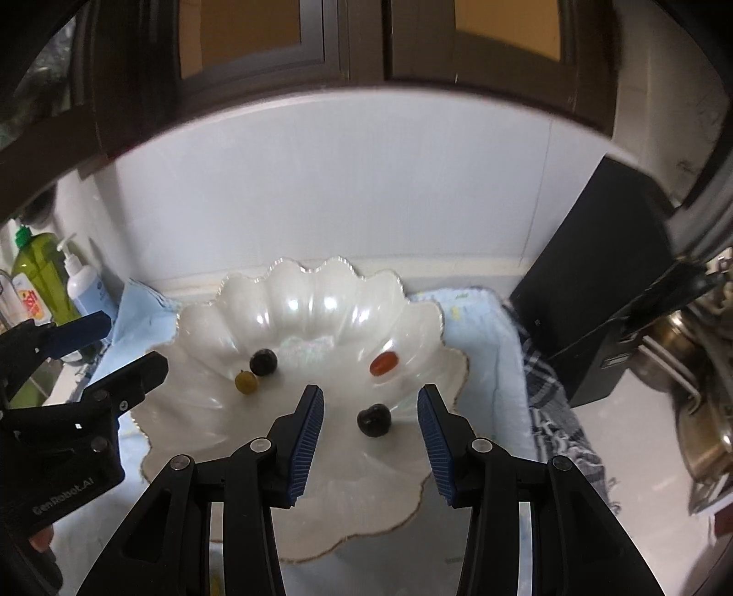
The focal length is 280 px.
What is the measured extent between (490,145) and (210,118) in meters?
0.283

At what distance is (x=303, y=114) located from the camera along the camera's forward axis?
8.07 inches

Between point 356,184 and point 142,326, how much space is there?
35.6 cm

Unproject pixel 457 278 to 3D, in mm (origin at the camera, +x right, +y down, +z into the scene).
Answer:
(105, -45, 328)

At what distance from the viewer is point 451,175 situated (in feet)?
0.840

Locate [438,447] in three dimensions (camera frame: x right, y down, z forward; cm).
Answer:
(2.1, 4.0, 7.9)

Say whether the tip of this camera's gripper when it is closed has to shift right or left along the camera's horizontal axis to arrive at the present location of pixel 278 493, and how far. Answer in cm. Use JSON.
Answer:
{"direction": "left", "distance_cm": 2.4}

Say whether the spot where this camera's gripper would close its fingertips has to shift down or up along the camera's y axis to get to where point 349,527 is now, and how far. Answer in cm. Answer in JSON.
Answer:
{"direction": "down", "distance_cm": 8.7}

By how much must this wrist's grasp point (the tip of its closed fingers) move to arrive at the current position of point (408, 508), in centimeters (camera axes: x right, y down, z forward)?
(2.0, 7.1, 0.1)

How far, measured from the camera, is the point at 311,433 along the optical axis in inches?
3.48

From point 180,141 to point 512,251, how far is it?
408mm

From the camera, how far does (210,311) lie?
267mm

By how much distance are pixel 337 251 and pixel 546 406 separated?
28.0cm

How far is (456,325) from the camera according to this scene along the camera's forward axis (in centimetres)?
28.6

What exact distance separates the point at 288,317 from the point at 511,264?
0.283 metres

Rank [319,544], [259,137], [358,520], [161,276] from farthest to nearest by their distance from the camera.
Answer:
[161,276] > [259,137] > [358,520] > [319,544]

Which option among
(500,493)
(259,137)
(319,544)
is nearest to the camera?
(500,493)

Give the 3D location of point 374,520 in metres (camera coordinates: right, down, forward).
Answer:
(0.002, 0.118, 0.131)

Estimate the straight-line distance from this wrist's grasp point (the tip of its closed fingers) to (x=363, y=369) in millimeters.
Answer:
141

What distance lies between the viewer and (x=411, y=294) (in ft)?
1.097

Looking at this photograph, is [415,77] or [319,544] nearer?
[319,544]

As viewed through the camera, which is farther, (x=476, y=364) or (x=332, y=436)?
(x=476, y=364)

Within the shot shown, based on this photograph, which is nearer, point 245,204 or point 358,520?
point 358,520

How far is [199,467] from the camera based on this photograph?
6.2 centimetres

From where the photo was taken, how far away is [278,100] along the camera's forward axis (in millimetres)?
197

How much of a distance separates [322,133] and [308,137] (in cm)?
1.4

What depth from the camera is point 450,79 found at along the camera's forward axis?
0.226 metres
